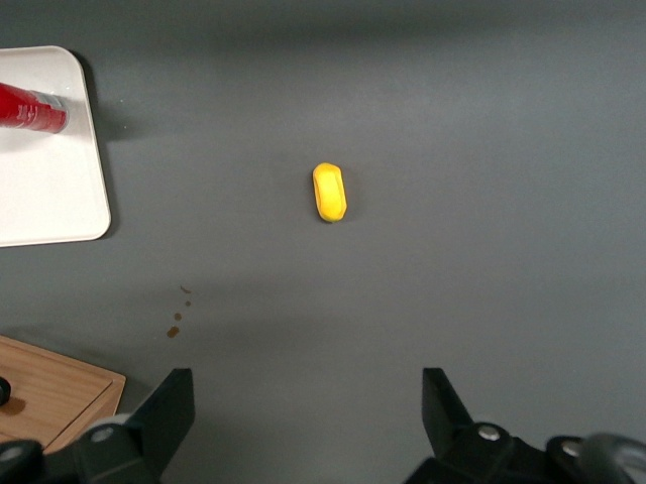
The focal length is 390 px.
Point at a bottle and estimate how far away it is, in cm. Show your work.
Pixel: (31, 108)
Opposite edges: (30, 129), (35, 92)
Span in pixels = √((35 − 30)² + (129 − 92)²) = 37 px
Real span ≈ 4.6 cm
Distance = focal length × real span / span in pixels = 390 × 4.6 / 37 = 48.5 cm
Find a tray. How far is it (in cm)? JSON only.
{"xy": [50, 192], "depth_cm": 55.9}
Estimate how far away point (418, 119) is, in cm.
56.1
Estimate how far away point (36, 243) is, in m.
0.573
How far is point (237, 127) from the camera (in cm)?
55.3
